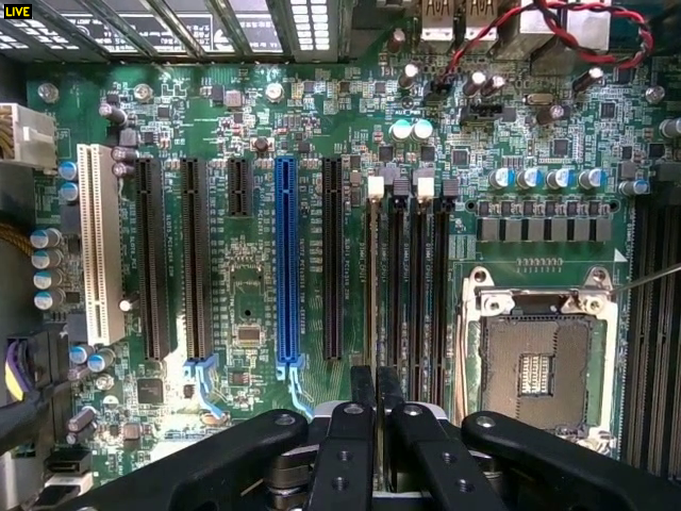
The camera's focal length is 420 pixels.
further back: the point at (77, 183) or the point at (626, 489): point at (77, 183)
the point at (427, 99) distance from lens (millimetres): 182
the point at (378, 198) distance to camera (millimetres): 175
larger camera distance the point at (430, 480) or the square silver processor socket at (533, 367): square silver processor socket at (533, 367)
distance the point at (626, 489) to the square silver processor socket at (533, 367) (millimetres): 129
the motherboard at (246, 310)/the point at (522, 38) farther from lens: motherboard at (246, 310)
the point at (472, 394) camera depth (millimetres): 197
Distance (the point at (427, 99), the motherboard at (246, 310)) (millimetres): 124
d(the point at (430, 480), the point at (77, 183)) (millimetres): 182
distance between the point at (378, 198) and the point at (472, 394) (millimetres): 103
